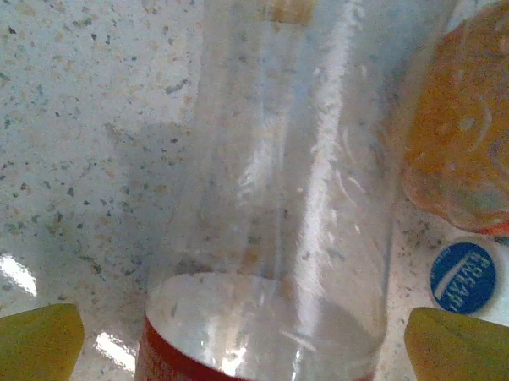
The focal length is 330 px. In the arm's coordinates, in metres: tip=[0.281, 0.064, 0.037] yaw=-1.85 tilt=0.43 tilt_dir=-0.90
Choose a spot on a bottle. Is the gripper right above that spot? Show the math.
Bottle: pixel (267, 278)
Where the gripper would land: (242, 323)
Offset right in the image ≈ 0.016 m
Offset up in the image ≈ 0.002 m
Image right, in the arm's axes = (cos(yaw), sin(yaw)) = (cos(-1.85), sin(-1.85)) = (-0.276, -0.961)
Image up, in the arm's axes = (-sin(yaw), cos(yaw)) = (0.961, -0.276)
Move = offset right × image right + offset up × image up = 0.016 × (-0.276, -0.961) + 0.002 × (0.961, -0.276) = (-0.002, -0.016) m
Goal = tip + move = (0.281, 0.064) + (-0.002, -0.016) = (0.279, 0.048) m
Length of the move = √((-0.002)² + (-0.016)²) = 0.016 m
Lined up (within 0.02 m)? 0.016 < 0.02, so yes
